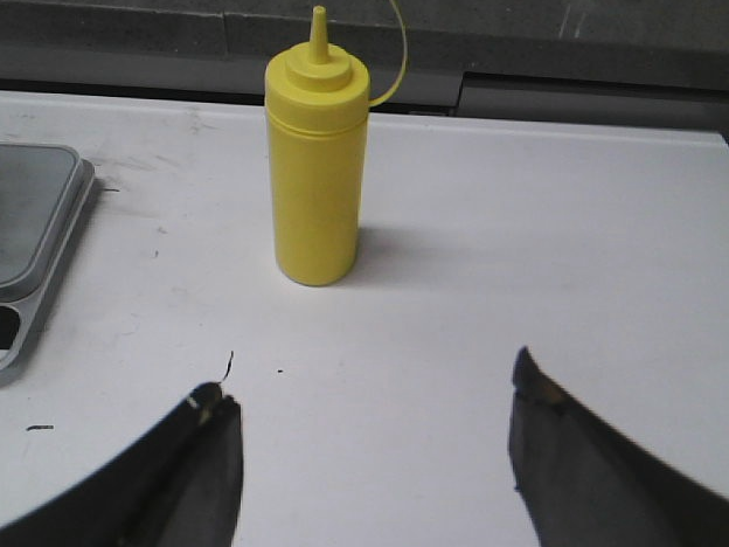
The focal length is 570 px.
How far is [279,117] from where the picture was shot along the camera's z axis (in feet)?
1.07

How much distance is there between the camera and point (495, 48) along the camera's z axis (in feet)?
1.72

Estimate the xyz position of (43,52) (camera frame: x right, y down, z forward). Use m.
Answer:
(-0.298, -0.206, 0.533)

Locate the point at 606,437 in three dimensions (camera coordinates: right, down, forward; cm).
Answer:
(3.6, 2.4, 8.6)

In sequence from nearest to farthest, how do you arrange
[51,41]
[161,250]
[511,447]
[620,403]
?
1. [511,447]
2. [620,403]
3. [161,250]
4. [51,41]

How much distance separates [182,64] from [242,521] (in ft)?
1.37

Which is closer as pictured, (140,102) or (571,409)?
(571,409)

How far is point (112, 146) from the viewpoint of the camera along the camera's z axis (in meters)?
0.52

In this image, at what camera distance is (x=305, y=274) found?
42.8cm

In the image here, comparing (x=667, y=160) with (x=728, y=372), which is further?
(x=667, y=160)

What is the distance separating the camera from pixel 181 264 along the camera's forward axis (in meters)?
0.44

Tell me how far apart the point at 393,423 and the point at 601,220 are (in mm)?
276

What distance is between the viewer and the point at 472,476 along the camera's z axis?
0.36 m

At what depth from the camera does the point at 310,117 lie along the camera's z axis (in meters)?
0.32

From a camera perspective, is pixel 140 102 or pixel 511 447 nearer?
pixel 511 447

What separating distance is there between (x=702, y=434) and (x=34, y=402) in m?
0.43

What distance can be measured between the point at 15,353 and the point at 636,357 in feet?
1.38

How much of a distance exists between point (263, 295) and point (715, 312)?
1.148 feet

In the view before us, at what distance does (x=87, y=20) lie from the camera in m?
0.50

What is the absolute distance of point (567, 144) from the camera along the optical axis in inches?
22.71

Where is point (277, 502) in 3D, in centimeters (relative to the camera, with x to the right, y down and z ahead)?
(-5.1, 13.3, 33.9)

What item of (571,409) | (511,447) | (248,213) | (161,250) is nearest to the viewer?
(571,409)

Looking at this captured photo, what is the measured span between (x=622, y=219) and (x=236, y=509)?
485 mm
